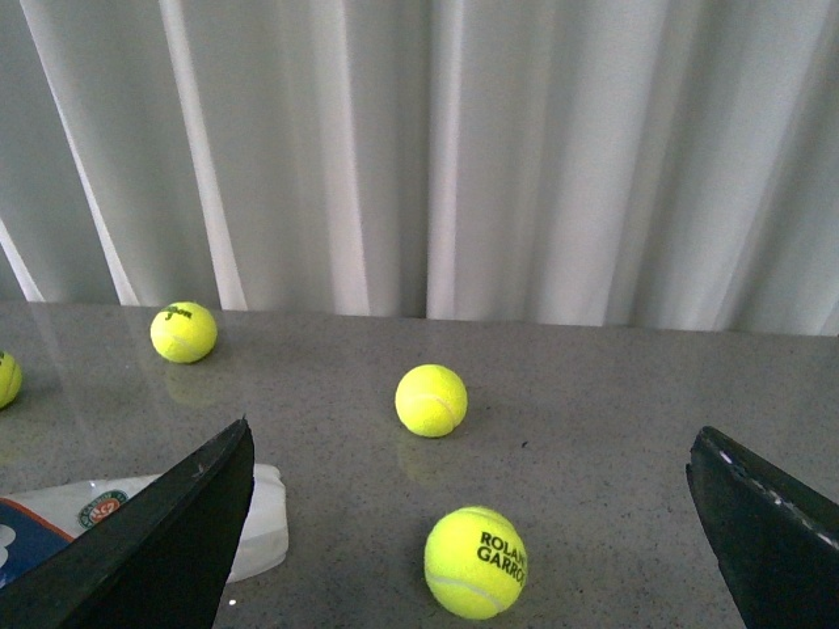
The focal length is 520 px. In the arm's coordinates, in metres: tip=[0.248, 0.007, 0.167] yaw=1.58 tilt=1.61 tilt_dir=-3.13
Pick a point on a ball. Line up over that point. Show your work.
Ball: at (476, 556)
Spot straight below the gripper: below the picture
Gap right in the picture ≈ 0.019 m
Gap up in the picture ≈ 0.134 m
Picture right, in the arm's axes = (cos(yaw), sin(yaw)) = (cos(1.58), sin(1.58)) = (-0.009, 1.000)
Picture up, in the arm's axes = (-sin(yaw), cos(yaw)) = (-1.000, -0.009)
Move = gap right * picture right + gap up * picture up = 0.019 * (-0.009, 1.000) + 0.134 * (-1.000, -0.009) = (-0.134, 0.018) m
Target = tip + move = (0.248, 0.007) + (-0.134, 0.018) = (0.114, 0.025) m
Distance to move = sqrt((-0.134)^2 + 0.018^2) = 0.135 m
Lined up to begin with (within 0.02 m)? 0.135 >= 0.02, so no
